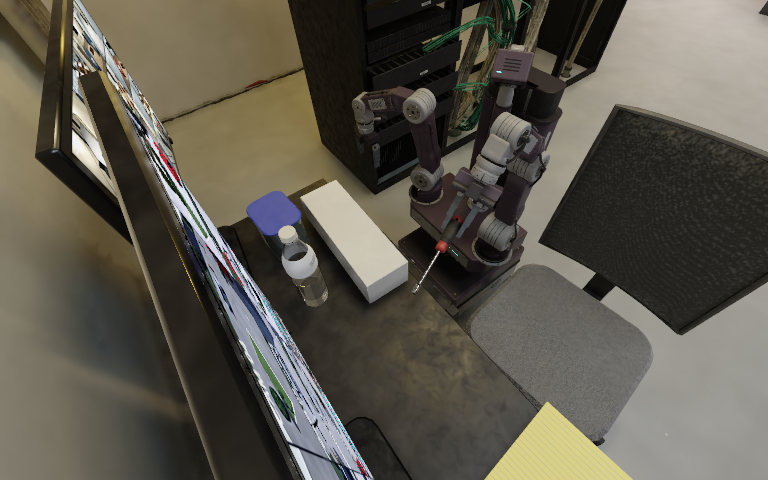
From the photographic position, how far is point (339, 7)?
1.382 meters

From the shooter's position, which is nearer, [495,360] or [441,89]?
[495,360]

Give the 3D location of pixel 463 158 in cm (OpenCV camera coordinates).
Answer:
(52.8, -54.1, 227.0)

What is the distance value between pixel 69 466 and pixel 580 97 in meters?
3.199

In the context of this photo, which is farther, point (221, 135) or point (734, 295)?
point (221, 135)

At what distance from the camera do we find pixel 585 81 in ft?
8.993

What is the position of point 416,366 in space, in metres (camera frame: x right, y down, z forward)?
(0.073, 0.286, 0.772)

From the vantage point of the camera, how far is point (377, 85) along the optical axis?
149.7cm

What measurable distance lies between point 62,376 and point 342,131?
1.762 metres

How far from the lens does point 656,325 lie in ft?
5.056

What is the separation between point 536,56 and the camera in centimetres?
301.5

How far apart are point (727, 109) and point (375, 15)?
271.3cm

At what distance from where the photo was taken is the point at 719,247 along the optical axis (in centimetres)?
83.2

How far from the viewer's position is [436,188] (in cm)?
137.8

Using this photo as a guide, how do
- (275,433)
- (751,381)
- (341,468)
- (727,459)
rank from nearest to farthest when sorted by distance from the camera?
(275,433) < (341,468) < (727,459) < (751,381)

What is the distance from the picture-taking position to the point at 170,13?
2.294 meters

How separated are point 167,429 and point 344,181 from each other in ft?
5.648

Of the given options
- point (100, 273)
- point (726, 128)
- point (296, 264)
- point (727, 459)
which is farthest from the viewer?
point (726, 128)

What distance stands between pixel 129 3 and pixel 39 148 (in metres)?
2.567

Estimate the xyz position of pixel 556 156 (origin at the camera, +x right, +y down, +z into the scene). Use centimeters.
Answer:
(112.8, -54.6, 223.6)

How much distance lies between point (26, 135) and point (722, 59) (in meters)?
4.357

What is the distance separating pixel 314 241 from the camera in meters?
0.998
